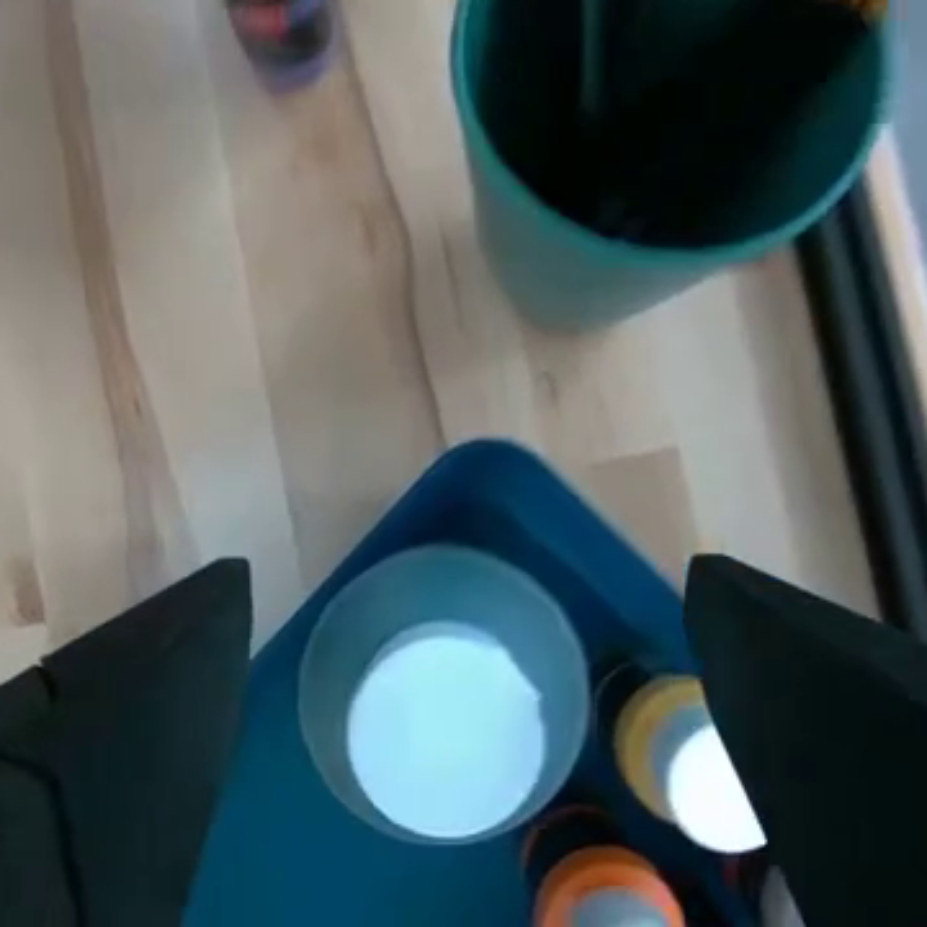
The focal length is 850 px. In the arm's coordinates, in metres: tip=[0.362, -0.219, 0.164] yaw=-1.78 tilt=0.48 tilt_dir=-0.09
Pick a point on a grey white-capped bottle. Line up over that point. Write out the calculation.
Grey white-capped bottle: at (446, 696)
Spot straight below the gripper: (485, 596)
Offset right in the image ≈ -0.005 m
Offset up in the image ≈ -0.013 m
Image right, in the arm's axes = (cos(yaw), sin(yaw)) = (cos(-1.78), sin(-1.78)) = (-0.208, -0.978)
Image up, in the arm's axes = (-sin(yaw), cos(yaw)) = (0.978, -0.208)
Move = offset right × image right + offset up × image up = -0.005 × (-0.208, -0.978) + (-0.013) × (0.978, -0.208) = (-0.012, 0.008) m
New position = tip + move = (0.362, -0.219) + (-0.012, 0.008) = (0.350, -0.211) m
Length of the move = √((-0.012)² + 0.008²) = 0.014 m
Lined up already (within 0.02 m)? 0.014 < 0.02, so yes
